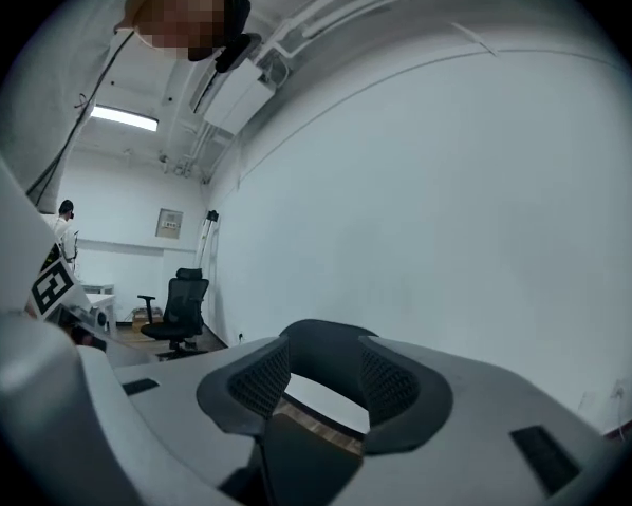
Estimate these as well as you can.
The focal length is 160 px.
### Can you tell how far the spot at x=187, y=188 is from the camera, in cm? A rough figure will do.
It's roughly 249 cm from the lens.

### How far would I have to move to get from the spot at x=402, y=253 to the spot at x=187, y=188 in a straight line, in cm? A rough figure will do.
Close to 361 cm.

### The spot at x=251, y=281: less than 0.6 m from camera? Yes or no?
no

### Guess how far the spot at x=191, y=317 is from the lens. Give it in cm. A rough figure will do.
I'd estimate 141 cm.

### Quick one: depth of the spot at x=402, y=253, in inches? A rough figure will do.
Its depth is about 23 in.

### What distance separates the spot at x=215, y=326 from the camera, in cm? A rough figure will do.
About 195 cm from the camera.

